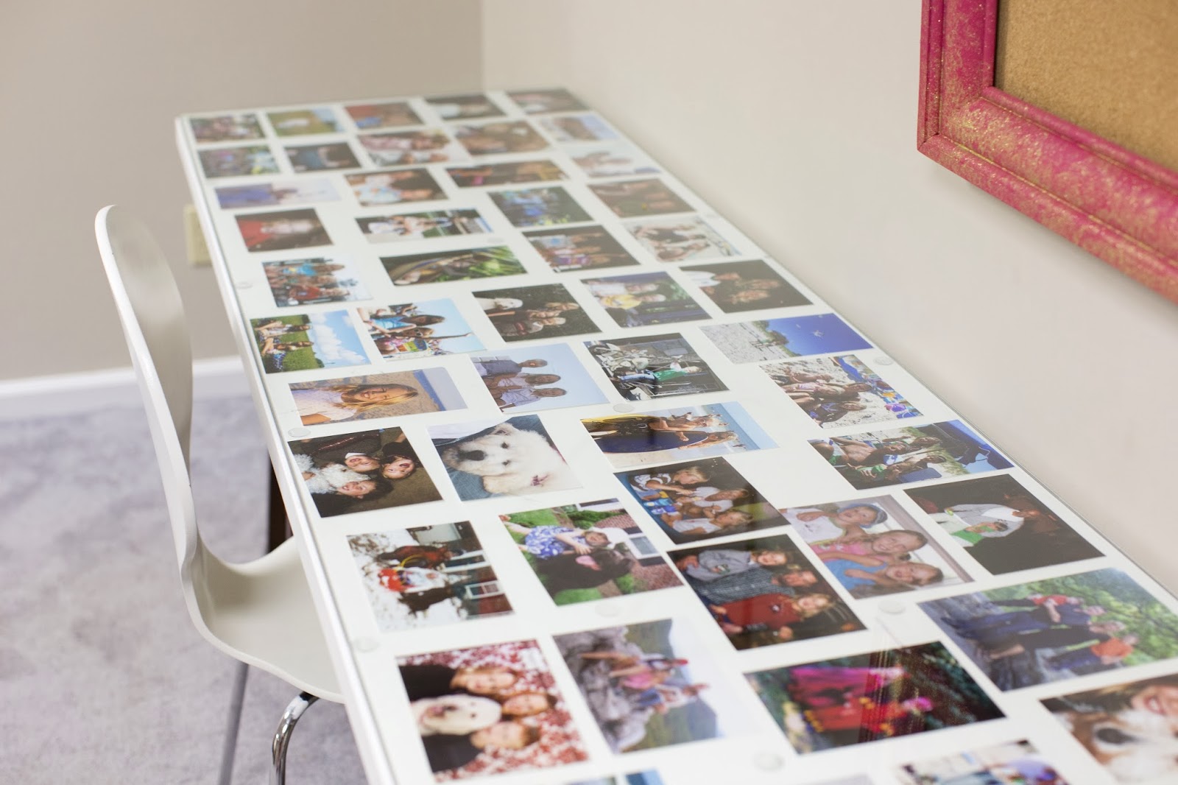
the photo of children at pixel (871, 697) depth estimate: 1.27 m
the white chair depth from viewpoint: 1.75 m
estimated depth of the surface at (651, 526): 1.45 m
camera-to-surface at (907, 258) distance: 1.71 m
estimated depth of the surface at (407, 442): 1.55 m
